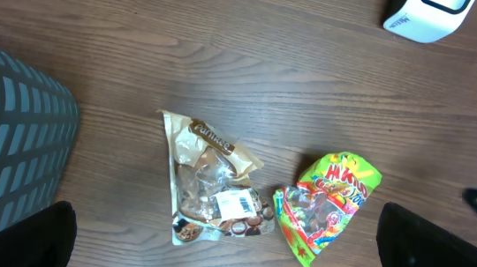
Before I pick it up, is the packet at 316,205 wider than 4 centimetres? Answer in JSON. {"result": true}
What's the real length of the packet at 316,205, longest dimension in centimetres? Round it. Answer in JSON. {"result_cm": 16}
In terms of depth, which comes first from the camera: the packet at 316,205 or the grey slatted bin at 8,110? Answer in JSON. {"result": "grey slatted bin"}
